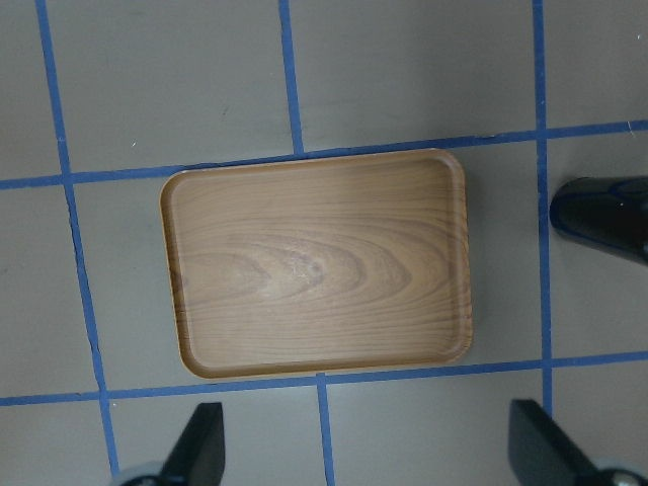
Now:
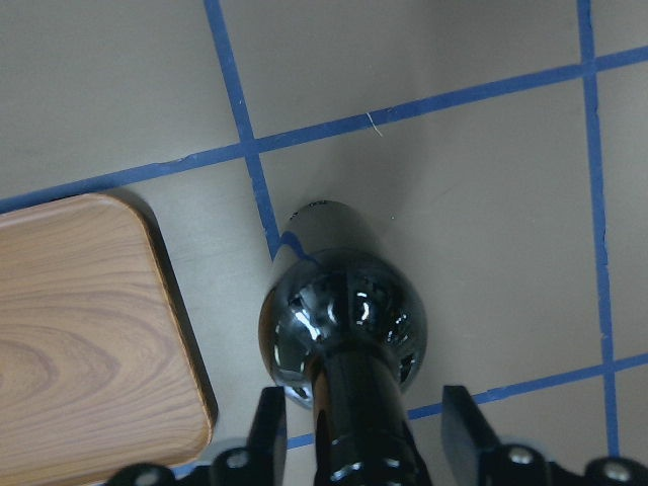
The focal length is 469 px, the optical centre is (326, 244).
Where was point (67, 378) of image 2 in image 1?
[371, 282]
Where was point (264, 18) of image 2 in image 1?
[571, 50]
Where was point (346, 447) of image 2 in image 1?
out of view
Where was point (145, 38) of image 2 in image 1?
[490, 53]
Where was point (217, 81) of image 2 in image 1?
[530, 86]
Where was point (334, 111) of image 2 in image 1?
[605, 117]
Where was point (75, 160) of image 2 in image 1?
[422, 126]
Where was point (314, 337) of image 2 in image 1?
out of view
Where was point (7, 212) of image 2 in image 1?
[366, 155]
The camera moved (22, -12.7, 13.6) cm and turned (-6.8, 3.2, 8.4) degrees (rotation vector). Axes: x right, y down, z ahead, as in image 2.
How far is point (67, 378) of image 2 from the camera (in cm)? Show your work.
In image 1: (371, 282)
Lens distortion: small
Without the rotation = (371, 282) rotated by (6.8, -3.2, -8.4) degrees = (346, 221)
Disparity in x = 346 − 67 = 279 px
Pixels from centre = 346 − 326 = 20 px
Depth = (focal length × move right − pixels from centre × move ahead) / disparity = (469 × 22 − 20 × 13.6) / 279 = (10318 − 272) / 279 = 10046 / 279 = 36.0 cm
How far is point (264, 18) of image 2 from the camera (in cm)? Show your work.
In image 1: (571, 50)
Lens distortion: small
Without the rotation = (571, 50) rotated by (6.8, -3.2, -8.4) degrees = (517, -46)
Disparity in x = 517 − 264 = 253 px
Pixels from centre = 517 − 326 = 191 px
Depth = (focal length × move right − pixels from centre × move ahead) / disparity = (469 × 22 − 191 × 13.6) / 253 = (10318 − 2597.6) / 253 = 7720.4 / 253 = 30.5 cm
